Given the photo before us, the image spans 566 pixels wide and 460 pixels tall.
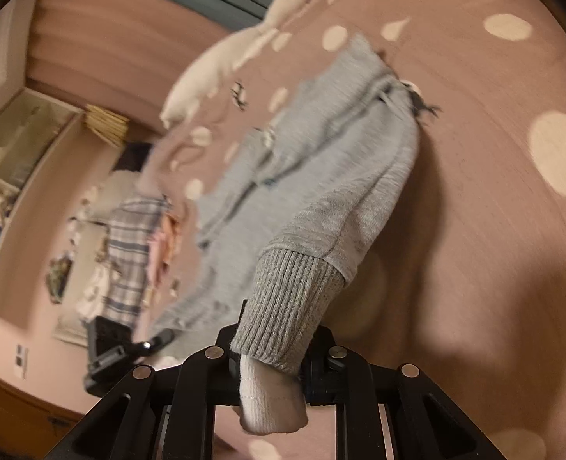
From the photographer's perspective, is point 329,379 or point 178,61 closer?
point 329,379

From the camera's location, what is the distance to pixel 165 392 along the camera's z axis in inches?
2.28

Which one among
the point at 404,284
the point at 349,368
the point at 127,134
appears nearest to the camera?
the point at 349,368

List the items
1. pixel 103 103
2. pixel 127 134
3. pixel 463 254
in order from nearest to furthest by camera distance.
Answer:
pixel 463 254 < pixel 103 103 < pixel 127 134

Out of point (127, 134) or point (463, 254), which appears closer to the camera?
point (463, 254)

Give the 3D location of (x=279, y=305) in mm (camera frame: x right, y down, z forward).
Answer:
(-1, 25, 78)

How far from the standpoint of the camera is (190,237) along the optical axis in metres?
0.599

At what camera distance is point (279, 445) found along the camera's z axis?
0.451 ft

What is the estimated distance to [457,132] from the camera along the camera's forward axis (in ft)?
0.436

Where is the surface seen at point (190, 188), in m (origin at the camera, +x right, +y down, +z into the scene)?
(-0.297, -0.138, 0.729)

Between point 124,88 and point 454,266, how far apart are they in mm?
1891

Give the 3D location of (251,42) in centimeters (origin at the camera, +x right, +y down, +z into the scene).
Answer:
(-10.4, -67.3, 66.1)

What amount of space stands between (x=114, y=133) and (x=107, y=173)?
317 mm

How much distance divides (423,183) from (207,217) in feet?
1.302

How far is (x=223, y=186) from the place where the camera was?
0.485 m

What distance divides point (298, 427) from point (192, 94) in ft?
3.006

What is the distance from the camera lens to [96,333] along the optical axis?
0.826ft

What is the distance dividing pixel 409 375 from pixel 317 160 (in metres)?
0.237

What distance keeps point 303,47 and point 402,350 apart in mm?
574

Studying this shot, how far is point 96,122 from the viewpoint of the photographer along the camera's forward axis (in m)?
1.269

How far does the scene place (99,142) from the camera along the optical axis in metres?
1.433

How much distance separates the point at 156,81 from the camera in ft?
3.948

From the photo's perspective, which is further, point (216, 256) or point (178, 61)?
point (178, 61)
